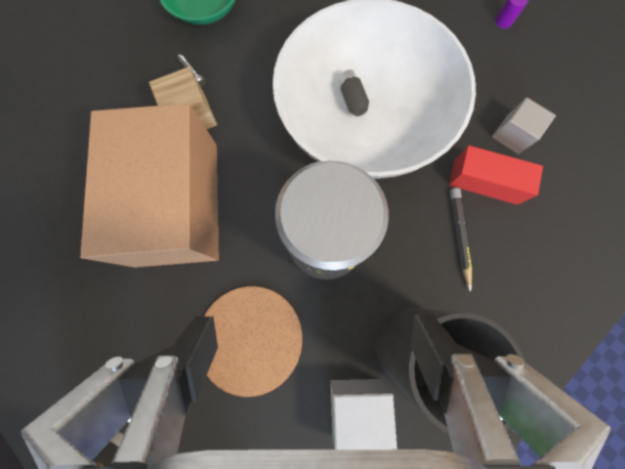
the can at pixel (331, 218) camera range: 7.6 inches
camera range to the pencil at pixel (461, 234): 11.6 inches
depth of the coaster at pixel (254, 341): 11.0 inches
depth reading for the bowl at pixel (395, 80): 13.0 inches
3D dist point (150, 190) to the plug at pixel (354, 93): 8.3 inches
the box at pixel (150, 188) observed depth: 9.4 inches
